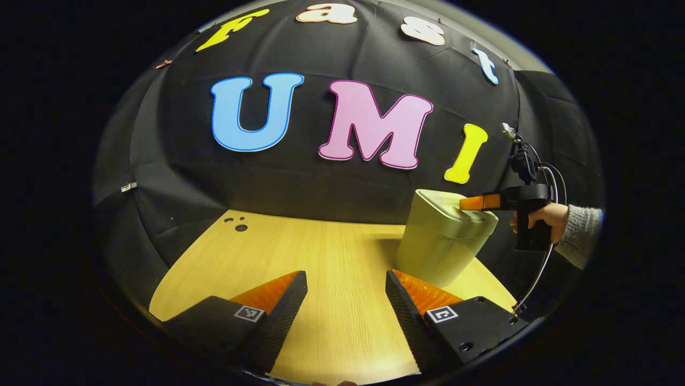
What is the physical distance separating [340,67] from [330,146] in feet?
0.960

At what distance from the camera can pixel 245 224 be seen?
2.053ft

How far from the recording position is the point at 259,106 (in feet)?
1.333

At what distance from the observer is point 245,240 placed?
53.5 centimetres

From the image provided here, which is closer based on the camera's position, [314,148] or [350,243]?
[314,148]

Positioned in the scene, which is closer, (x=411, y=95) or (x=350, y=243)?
(x=411, y=95)

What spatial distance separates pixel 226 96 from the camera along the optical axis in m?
0.353

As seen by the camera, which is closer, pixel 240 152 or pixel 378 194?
pixel 240 152

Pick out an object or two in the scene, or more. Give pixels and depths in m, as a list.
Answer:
- light wood-grain worktop (326, 257): 0.532 m
- black cloth wall (332, 183): 0.599 m

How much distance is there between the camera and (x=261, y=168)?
0.539 metres

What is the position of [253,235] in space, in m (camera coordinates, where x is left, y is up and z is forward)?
(0.344, -0.161, 0.576)

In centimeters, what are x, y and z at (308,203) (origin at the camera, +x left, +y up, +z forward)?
(13.7, -2.5, 64.8)

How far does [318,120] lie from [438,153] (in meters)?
0.424

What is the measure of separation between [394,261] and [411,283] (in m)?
0.464

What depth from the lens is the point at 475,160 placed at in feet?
1.757

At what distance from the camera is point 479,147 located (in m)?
0.504

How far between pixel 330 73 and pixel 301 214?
0.592m

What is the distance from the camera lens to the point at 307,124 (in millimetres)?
467
